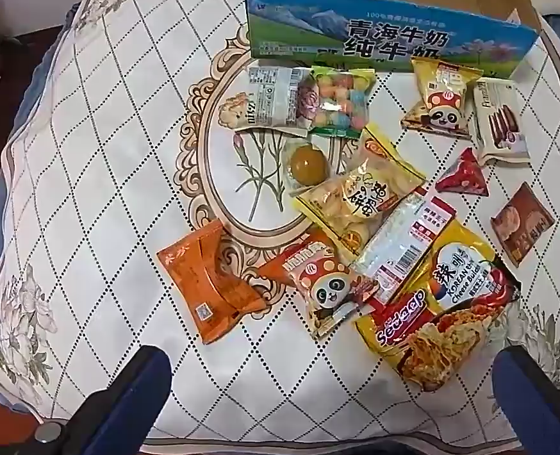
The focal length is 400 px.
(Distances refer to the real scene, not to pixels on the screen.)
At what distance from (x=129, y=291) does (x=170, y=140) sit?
17.9cm

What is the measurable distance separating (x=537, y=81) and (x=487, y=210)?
216 millimetres

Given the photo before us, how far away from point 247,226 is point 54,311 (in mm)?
255

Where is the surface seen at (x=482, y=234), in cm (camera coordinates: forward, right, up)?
(40.6, 22.8, -0.8)

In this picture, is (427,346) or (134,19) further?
(134,19)

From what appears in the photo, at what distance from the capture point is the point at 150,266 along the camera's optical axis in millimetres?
422

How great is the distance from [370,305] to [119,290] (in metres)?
0.276

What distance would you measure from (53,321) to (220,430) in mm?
234

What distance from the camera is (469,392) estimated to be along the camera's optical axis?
0.371 metres

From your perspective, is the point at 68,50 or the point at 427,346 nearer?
the point at 427,346

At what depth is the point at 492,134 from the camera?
15.87 inches

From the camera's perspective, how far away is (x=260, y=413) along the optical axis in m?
0.400

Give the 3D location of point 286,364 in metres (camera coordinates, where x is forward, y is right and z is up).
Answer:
(0.390, 0.004, -0.141)

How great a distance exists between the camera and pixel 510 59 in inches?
14.98

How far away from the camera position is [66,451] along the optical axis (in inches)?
2.67

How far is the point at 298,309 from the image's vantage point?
1.320 ft

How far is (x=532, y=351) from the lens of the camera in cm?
37.3

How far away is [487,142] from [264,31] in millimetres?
281

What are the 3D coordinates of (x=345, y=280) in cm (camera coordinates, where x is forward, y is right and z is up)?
(38.3, 6.4, -5.2)

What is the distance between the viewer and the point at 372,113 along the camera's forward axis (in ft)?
1.440
